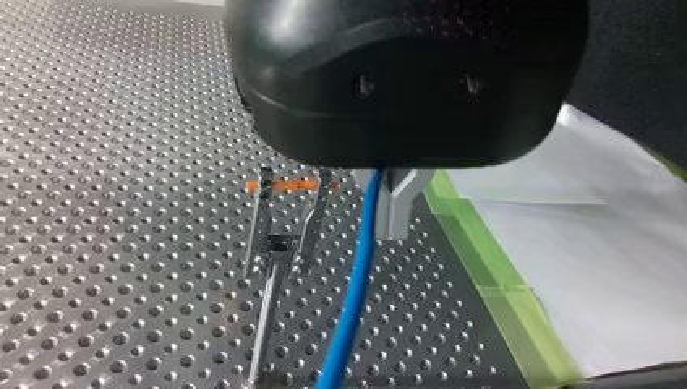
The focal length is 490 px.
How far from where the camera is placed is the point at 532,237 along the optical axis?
494 millimetres

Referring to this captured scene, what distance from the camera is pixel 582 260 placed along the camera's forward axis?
486 mm

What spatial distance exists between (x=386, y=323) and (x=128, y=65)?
430 millimetres

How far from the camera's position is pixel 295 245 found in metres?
0.24

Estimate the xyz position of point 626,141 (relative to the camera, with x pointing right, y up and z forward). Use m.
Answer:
(0.418, 0.102, 0.746)

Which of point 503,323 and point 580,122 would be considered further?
point 580,122

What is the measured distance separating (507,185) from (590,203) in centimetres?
10.2

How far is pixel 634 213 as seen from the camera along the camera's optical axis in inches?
22.92

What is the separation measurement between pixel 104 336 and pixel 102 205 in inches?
4.98

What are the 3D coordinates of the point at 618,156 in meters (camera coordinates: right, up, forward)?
(0.379, 0.075, 0.697)

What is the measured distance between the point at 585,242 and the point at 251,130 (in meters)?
0.37

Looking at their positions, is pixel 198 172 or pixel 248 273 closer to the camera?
pixel 248 273

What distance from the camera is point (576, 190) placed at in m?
0.59

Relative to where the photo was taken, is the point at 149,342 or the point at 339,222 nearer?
the point at 149,342

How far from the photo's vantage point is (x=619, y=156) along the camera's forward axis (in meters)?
0.70

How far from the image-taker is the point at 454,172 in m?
0.55

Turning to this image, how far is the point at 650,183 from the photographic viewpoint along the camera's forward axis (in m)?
0.65
